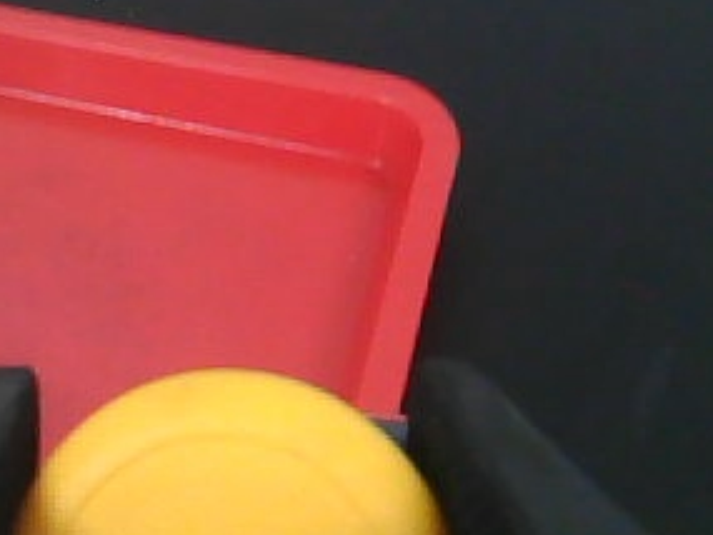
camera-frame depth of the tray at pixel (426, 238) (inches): 18
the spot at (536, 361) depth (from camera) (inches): 18
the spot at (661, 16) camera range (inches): 22
